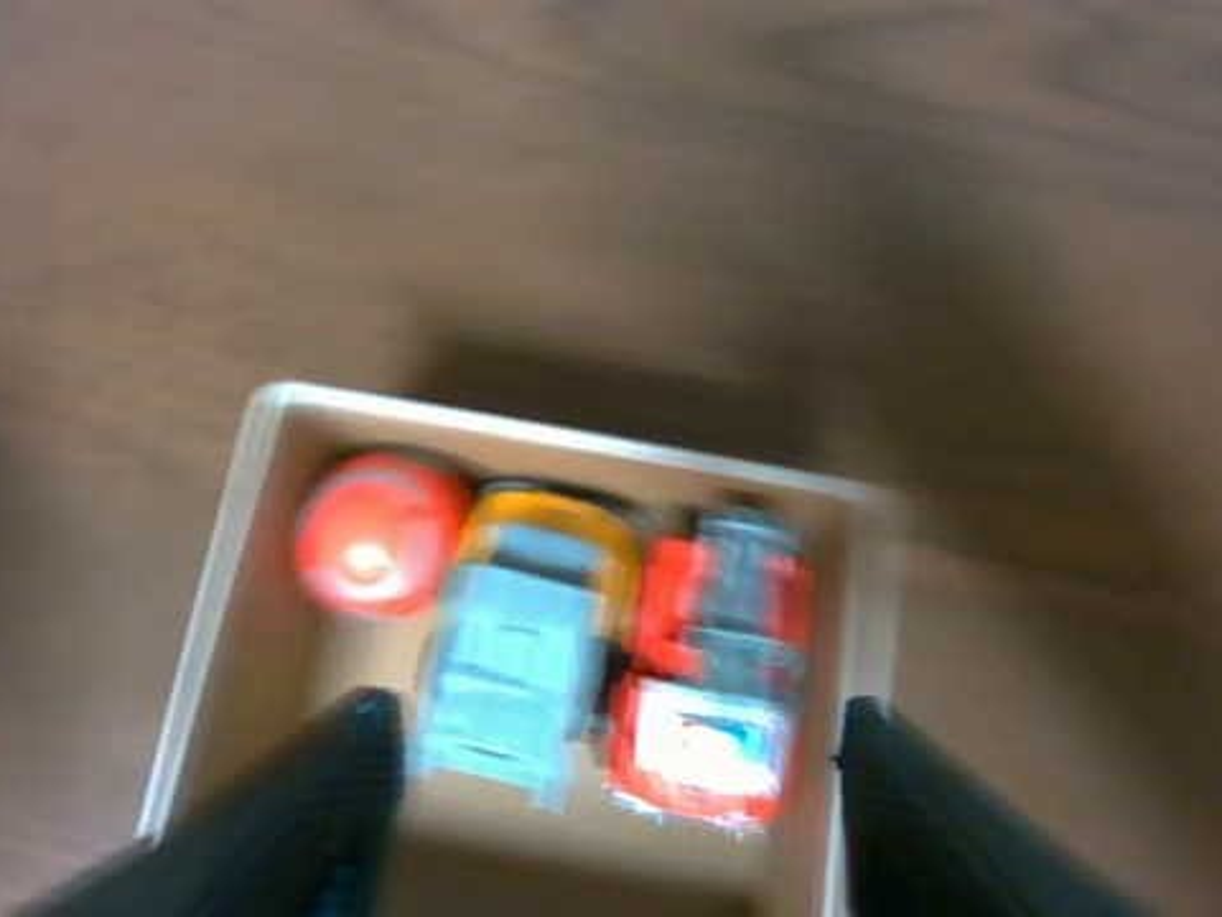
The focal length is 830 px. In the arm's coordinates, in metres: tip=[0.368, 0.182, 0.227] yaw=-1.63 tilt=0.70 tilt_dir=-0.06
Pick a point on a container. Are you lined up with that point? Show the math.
Container: pixel (495, 854)
Where the gripper would land, going straight down: (615, 709)
Error right in the picture ≈ -0.045 m
Error up in the picture ≈ -0.055 m
Picture right, in the arm's axes = (cos(yaw), sin(yaw)) = (cos(-1.63), sin(-1.63)) = (-0.059, -0.998)
Picture up, in the arm's axes = (-sin(yaw), cos(yaw)) = (0.998, -0.059)
Move = error right × picture right + error up × picture up = -0.045 × (-0.059, -0.998) + (-0.055) × (0.998, -0.059) = (-0.052, 0.048) m
New position = tip + move = (0.368, 0.182) + (-0.052, 0.048) = (0.316, 0.230) m
Distance to move = √((-0.052)² + 0.048²) = 0.071 m
Lined up (within 0.02 m)? 0.071 ≥ 0.02, so no
